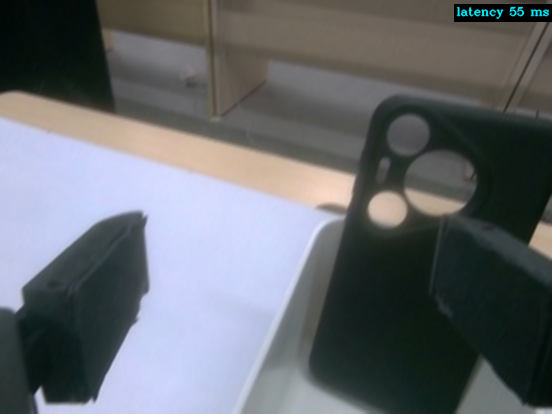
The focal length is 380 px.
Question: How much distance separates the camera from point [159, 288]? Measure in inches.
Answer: 10.7 inches

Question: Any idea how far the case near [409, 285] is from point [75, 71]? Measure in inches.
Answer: 58.7 inches

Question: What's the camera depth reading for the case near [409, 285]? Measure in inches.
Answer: 7.3 inches

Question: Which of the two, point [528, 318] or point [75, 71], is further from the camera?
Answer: Point [75, 71]

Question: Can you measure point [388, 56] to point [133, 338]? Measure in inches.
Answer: 57.0 inches

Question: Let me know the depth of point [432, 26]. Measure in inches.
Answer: 52.2 inches

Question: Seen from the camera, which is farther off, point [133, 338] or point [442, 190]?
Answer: Point [442, 190]

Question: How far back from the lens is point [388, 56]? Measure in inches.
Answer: 56.1 inches

